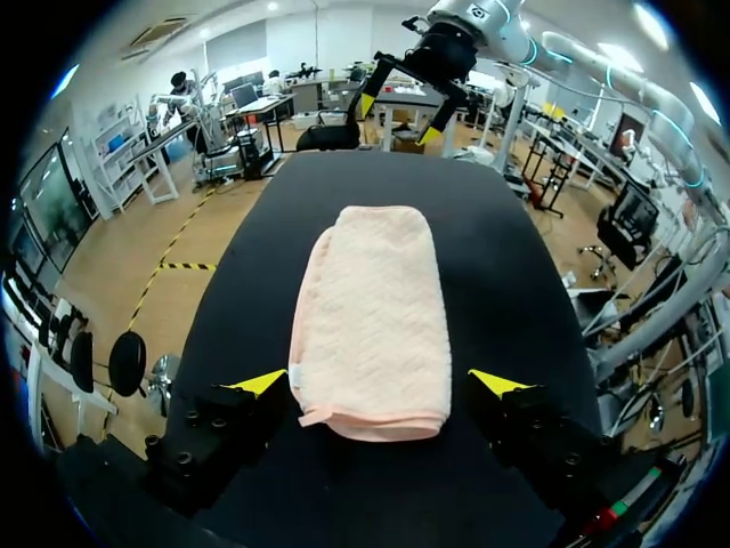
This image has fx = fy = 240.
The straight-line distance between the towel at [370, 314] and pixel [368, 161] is 0.503 meters.
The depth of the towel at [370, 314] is 0.311 meters.
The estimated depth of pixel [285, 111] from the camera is 3.130 meters.
